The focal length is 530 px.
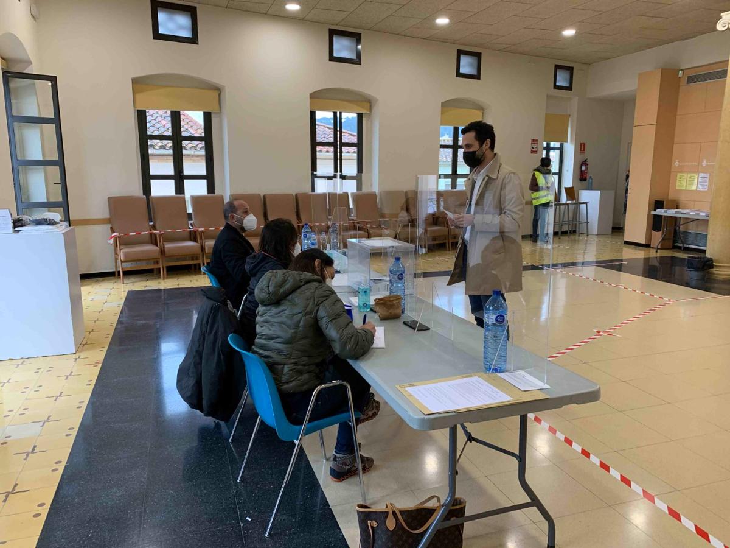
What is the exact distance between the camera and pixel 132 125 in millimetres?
7320

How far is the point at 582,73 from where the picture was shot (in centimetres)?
1133

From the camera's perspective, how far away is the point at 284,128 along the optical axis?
27.5ft

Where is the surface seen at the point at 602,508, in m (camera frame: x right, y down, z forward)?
(1.02, 1.01, 2.27)

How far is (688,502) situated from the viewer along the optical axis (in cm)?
232

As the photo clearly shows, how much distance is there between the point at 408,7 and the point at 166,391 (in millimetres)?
6412

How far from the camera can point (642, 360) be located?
409cm

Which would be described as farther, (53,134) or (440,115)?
(440,115)

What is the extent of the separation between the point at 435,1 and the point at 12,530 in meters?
7.44

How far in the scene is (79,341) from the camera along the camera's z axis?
4453 mm

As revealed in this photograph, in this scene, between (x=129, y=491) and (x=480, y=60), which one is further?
(x=480, y=60)

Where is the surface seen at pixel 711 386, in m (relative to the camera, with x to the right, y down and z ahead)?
(2.36, 0.77, 3.58)

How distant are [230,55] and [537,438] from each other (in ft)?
23.3

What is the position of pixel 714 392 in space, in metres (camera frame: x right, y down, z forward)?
(2.32, 0.78, 3.49)

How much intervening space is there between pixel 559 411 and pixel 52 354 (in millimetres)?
3811

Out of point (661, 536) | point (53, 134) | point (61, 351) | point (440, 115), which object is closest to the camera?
point (661, 536)

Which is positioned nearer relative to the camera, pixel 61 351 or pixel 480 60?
pixel 61 351

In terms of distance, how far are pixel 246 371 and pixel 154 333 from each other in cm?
287

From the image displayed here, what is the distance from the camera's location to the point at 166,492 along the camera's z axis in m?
2.40

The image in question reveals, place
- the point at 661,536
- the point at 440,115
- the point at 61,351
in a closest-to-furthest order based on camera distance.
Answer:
the point at 661,536 < the point at 61,351 < the point at 440,115

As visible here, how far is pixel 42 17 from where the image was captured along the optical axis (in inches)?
257

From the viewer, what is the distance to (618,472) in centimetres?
255

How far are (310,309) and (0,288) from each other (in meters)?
3.10
